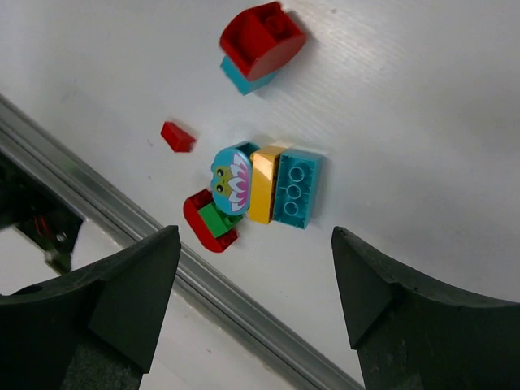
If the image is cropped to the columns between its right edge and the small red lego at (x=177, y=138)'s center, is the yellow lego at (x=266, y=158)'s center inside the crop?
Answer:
yes
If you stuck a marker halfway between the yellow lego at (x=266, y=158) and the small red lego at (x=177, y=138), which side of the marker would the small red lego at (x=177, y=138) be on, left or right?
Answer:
left
